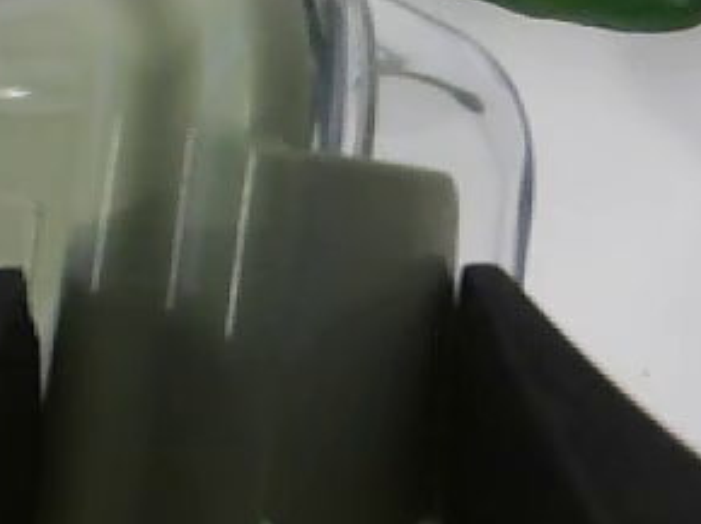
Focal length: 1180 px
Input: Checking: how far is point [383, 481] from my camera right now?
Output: 10.7 centimetres
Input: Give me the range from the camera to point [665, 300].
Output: 36.2 centimetres
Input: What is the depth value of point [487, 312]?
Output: 10.7 centimetres
